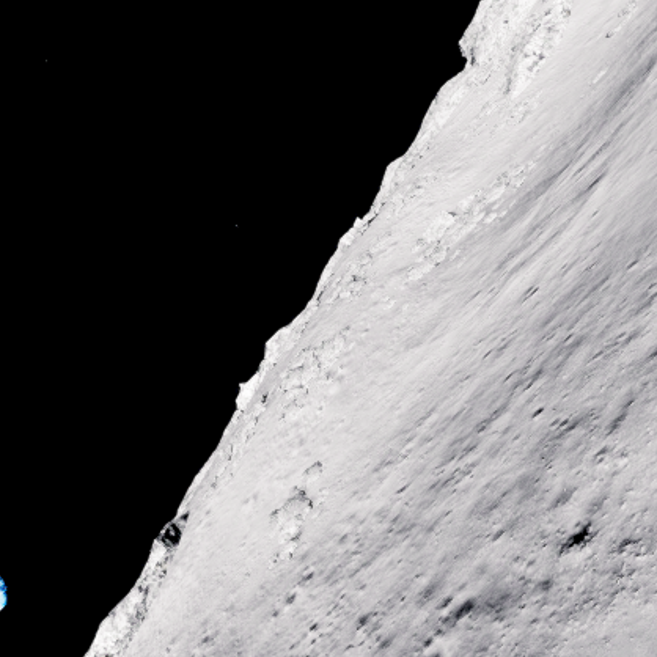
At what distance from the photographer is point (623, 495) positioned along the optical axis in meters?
8.83

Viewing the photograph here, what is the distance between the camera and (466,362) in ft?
67.6

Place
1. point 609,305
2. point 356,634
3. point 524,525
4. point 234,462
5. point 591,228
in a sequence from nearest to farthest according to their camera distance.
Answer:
point 524,525, point 609,305, point 356,634, point 591,228, point 234,462

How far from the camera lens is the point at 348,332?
35767 millimetres

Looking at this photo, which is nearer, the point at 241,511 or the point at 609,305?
the point at 609,305

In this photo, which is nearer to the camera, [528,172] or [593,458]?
[593,458]

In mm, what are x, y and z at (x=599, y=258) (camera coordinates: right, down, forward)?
(8300, -2197, 15625)

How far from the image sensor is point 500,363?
17398 millimetres

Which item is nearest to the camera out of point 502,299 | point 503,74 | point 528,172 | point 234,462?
point 502,299

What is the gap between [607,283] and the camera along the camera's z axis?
14144mm

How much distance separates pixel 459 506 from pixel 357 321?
2304 cm

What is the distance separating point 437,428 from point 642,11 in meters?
34.1

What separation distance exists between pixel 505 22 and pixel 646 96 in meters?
44.7

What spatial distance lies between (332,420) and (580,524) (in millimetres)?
21090

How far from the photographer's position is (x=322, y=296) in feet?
164

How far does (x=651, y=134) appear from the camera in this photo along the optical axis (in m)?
18.4

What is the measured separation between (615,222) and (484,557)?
11.4m

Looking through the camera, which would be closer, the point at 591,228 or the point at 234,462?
the point at 591,228

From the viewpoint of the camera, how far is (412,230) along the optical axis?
135 feet

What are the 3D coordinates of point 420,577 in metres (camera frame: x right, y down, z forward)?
(2.31, 6.24, 13.27)

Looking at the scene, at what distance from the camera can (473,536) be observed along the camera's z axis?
39.9ft

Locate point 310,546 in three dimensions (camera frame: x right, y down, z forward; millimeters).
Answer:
(-805, 9373, 22540)

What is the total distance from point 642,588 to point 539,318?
10577 millimetres
